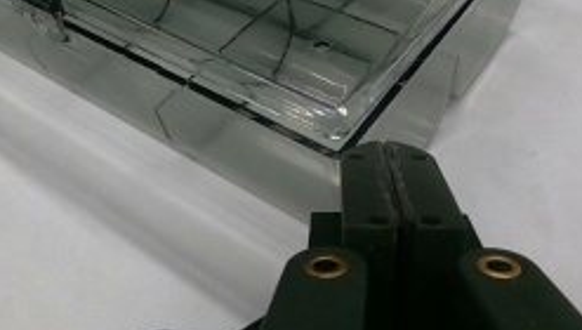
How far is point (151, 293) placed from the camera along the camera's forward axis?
0.449ft

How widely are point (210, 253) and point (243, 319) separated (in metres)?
0.022

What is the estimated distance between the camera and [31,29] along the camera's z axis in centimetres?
15.7

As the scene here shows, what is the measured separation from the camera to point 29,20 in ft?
0.497

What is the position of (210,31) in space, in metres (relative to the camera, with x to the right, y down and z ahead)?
(-0.030, -0.050, 0.198)

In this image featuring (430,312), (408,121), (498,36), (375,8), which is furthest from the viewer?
(375,8)

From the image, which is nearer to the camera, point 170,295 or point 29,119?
point 170,295

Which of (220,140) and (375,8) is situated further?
(375,8)

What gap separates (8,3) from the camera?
0.152 meters

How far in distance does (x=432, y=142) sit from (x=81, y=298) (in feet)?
0.356

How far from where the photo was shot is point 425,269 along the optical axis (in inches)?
2.86

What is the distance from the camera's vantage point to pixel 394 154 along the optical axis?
0.317 ft

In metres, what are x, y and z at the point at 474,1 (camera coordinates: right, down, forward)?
(0.047, -0.042, 0.127)

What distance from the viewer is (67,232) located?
15.2 cm

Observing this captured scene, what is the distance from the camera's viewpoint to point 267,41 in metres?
0.188

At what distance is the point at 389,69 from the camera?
0.110 m

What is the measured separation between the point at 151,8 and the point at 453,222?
17.2 cm

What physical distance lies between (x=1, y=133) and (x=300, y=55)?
10.4 cm

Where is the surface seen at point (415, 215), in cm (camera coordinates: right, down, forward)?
(1.9, 0.8, 7.5)

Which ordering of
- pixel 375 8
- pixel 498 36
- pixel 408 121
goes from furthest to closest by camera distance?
pixel 375 8 > pixel 498 36 > pixel 408 121

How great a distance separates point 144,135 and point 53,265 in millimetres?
48

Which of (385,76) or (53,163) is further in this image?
(53,163)

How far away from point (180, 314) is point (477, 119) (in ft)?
0.348
